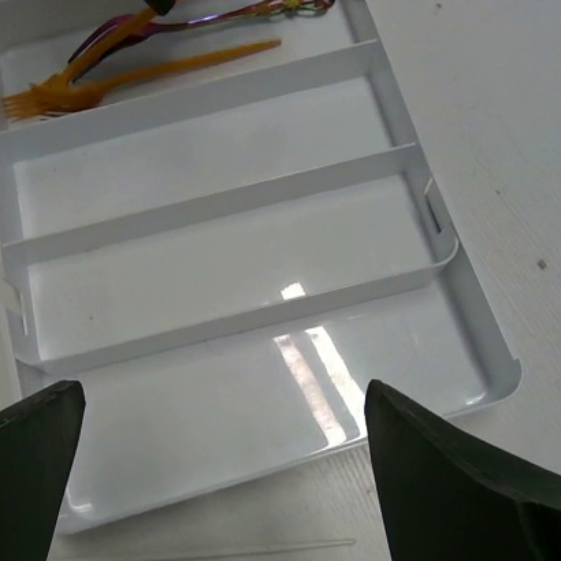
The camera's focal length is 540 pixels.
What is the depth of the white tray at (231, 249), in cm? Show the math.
Physical span: about 27.0 cm
Opposite edges: (7, 275), (422, 152)
Span in pixels = sqrt((422 - 7)^2 + (275 - 152)^2) = 433 px
Distance from the camera = focal length * physical span / span in pixels = 540 * 27.0 / 433 = 33.7 cm
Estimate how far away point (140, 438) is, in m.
0.325
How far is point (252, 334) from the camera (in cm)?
33.8
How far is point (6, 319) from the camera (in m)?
0.310
